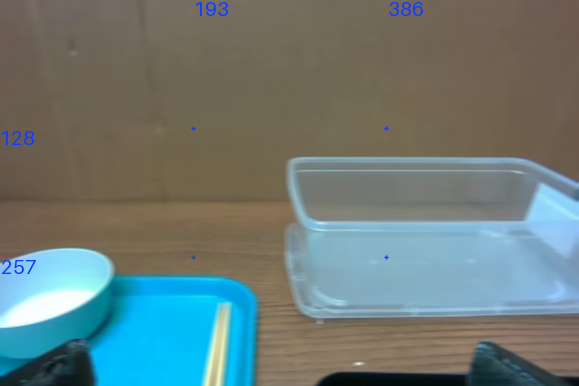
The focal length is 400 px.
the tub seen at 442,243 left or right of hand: right
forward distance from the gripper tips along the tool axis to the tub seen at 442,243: 24.6 centimeters
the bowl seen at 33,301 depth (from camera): 38.8 centimeters
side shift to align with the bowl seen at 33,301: 24.6 centimeters to the left
